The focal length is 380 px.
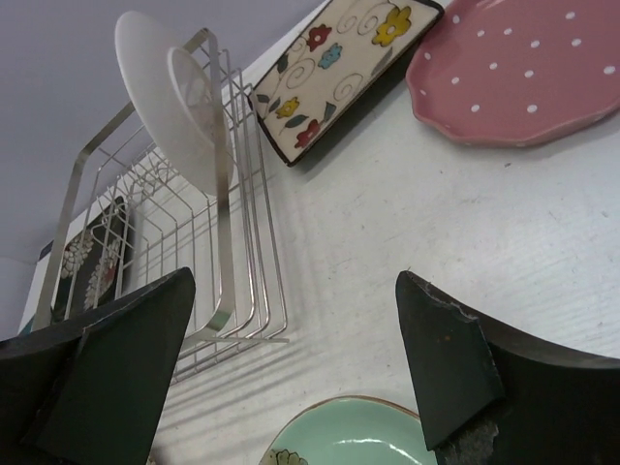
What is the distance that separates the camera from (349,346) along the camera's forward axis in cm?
30.9

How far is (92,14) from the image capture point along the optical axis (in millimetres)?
515

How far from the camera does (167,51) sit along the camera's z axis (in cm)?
37.1

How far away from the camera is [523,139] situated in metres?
0.265

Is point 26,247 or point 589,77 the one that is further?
point 26,247

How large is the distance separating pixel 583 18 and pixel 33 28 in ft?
2.108

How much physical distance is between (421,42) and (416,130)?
86 millimetres

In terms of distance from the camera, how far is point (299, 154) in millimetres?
392

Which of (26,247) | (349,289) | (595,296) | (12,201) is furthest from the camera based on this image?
(26,247)

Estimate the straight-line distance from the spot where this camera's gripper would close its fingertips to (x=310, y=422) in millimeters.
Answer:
178

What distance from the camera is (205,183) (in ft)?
1.264

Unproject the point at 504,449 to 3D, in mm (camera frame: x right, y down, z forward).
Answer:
(38, 42, 74)

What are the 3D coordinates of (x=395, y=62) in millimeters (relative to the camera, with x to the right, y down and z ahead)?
(91, -188, 402)

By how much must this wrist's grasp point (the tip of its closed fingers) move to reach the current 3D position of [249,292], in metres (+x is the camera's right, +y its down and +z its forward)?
(-0.059, 0.041, 0.256)

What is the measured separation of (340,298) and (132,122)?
1.773ft

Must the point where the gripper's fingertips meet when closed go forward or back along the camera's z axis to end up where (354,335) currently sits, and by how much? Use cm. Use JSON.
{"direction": "forward", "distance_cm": 16.0}

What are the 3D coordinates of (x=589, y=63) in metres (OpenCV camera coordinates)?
(0.200, -0.125, 0.268)

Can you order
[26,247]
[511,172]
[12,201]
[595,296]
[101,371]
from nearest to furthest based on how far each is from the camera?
[101,371], [595,296], [511,172], [12,201], [26,247]

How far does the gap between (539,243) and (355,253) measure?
0.144 m

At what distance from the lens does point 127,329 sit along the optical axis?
96mm

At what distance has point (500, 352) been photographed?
0.244 ft

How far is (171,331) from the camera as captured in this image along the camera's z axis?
0.126 meters

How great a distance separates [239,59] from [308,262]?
0.407m

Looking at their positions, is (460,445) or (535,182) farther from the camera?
(535,182)

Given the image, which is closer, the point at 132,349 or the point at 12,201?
the point at 132,349

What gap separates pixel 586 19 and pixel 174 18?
50.1 centimetres

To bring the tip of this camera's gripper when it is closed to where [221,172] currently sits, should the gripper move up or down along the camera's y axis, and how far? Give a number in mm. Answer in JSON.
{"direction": "up", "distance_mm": 72}
